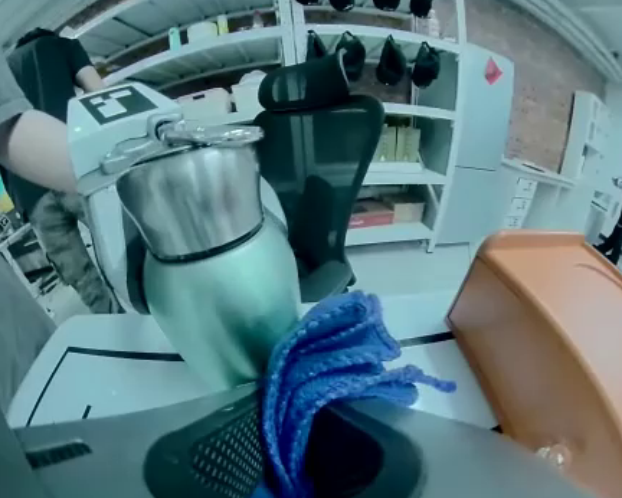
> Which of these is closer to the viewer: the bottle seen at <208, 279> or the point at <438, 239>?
The bottle seen at <208, 279>, I think.
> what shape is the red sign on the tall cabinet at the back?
It's a diamond.
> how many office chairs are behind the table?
There's one office chair behind the table.
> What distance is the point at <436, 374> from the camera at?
5 inches.
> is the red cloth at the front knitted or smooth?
The cloth at the front is actually blue, and it has a bumpy, textured weave.
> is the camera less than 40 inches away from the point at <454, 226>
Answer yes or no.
no
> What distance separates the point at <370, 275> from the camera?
About 58 inches.
